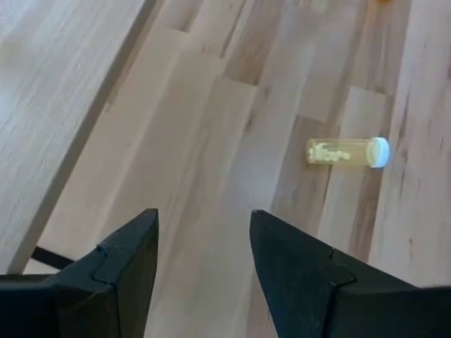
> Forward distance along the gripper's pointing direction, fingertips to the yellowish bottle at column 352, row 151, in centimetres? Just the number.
17.4
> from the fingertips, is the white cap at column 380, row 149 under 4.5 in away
No
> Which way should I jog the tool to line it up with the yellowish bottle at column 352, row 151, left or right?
right
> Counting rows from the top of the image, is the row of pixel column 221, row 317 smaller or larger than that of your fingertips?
Larger
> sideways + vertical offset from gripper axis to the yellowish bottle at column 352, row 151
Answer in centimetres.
right by 14.7 and down by 2.3
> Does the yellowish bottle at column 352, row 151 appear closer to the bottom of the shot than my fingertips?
No
